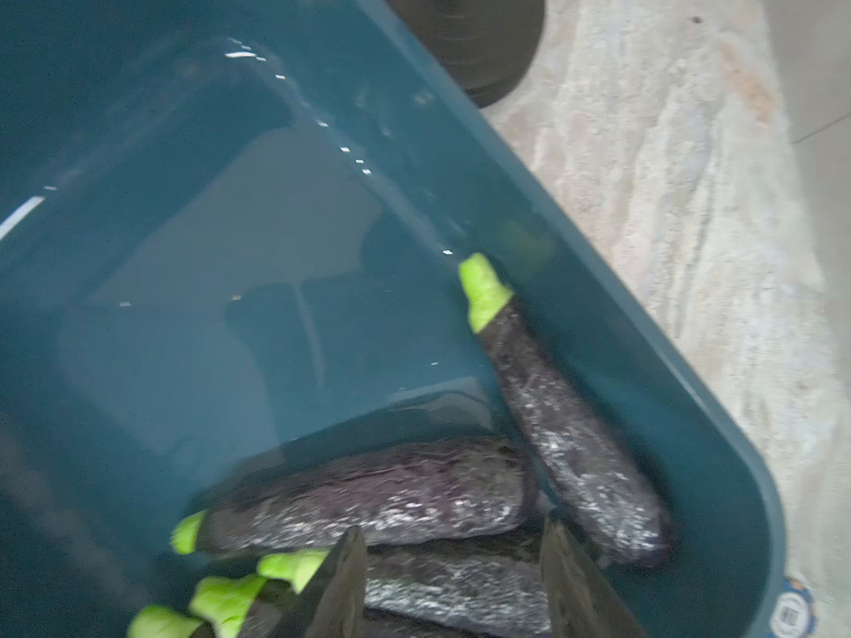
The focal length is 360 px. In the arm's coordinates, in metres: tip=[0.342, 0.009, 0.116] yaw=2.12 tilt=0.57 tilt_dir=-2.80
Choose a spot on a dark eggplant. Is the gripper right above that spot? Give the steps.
Dark eggplant: pixel (467, 585)
Going straight down, the gripper lands at: (436, 468)
Error right in the picture ≈ 0.015 m
Error up in the picture ≈ -0.047 m
Picture right, in the arm's axes = (cos(yaw), sin(yaw)) = (cos(2.12), sin(2.12)) = (-0.522, 0.853)
Picture up, in the arm's axes = (-sin(yaw), cos(yaw)) = (-0.853, -0.522)
Move = error right * picture right + error up * picture up = 0.015 * (-0.522, 0.853) + (-0.047) * (-0.853, -0.522) = (0.032, 0.037) m
Target = tip + move = (0.342, 0.009) + (0.032, 0.037) = (0.374, 0.046) m
Length of the move = sqrt(0.032^2 + 0.037^2) = 0.049 m
Lined up (within 0.02 m)? 0.049 >= 0.02, so no
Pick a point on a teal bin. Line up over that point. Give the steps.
Teal bin: pixel (233, 179)
Going straight down, the gripper lands at: (436, 468)
Error right in the picture ≈ -0.102 m
Error up in the picture ≈ 0.130 m
Picture right, in the arm's axes = (cos(yaw), sin(yaw)) = (cos(2.12), sin(2.12)) = (-0.522, 0.853)
Picture up, in the arm's axes = (-sin(yaw), cos(yaw)) = (-0.853, -0.522)
Move = error right * picture right + error up * picture up = -0.102 * (-0.522, 0.853) + 0.130 * (-0.853, -0.522) = (-0.058, -0.155) m
Target = tip + move = (0.342, 0.009) + (-0.058, -0.155) = (0.284, -0.146) m
Length of the move = sqrt((-0.058)^2 + (-0.155)^2) = 0.165 m
Lined up before the move (within 0.02 m)? 0.165 >= 0.02, so no
